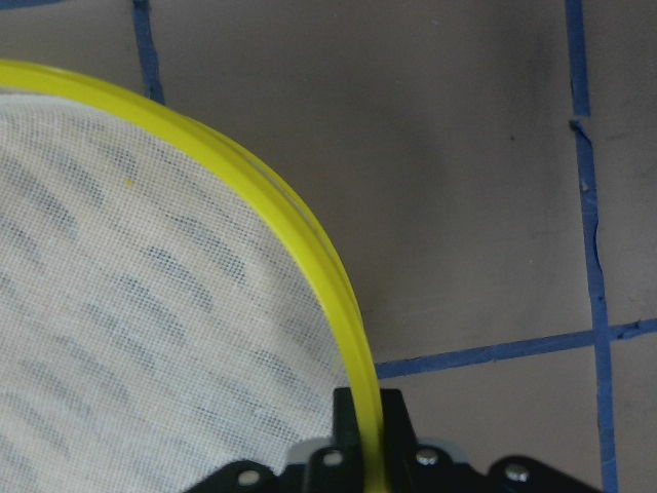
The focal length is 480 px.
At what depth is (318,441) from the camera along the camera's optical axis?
127 mm

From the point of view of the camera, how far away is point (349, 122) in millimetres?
271

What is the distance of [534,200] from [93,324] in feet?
0.786

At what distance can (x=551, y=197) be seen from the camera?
0.926 feet

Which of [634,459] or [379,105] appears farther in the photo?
[634,459]

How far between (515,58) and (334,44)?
0.341 feet

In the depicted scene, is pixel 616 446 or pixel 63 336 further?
pixel 616 446

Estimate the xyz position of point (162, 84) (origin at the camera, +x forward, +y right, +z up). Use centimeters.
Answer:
(26.4, -9.3, 8.9)

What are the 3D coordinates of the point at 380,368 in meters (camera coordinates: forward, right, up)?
(0.288, 0.030, -0.073)

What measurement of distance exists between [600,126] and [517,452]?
0.671 feet

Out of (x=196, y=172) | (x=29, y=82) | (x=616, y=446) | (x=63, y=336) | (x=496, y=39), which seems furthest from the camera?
(x=616, y=446)

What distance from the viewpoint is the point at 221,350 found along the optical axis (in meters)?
0.171

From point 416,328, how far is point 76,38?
251mm

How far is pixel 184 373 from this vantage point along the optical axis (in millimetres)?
175

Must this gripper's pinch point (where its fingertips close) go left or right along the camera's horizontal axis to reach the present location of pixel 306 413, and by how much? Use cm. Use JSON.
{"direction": "left", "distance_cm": 2.0}

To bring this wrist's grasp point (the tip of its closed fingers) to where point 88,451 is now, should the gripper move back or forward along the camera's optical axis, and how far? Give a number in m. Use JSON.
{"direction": "forward", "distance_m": 0.022}

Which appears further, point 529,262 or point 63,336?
point 529,262

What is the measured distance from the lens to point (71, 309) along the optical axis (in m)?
0.173

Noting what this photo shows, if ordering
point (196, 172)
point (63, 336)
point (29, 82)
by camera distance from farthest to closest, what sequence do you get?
point (63, 336) → point (196, 172) → point (29, 82)

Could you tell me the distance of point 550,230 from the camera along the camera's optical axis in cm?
28.5

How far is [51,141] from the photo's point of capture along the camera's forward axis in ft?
0.506

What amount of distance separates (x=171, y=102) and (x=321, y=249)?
174 mm

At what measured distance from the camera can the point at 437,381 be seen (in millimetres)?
291

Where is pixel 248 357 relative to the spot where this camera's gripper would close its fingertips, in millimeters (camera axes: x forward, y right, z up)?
(10, -41, 18)

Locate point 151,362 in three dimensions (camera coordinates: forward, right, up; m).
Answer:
(0.176, -0.066, -0.043)

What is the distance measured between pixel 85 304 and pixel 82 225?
30mm

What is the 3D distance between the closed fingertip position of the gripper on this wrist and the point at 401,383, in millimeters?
136
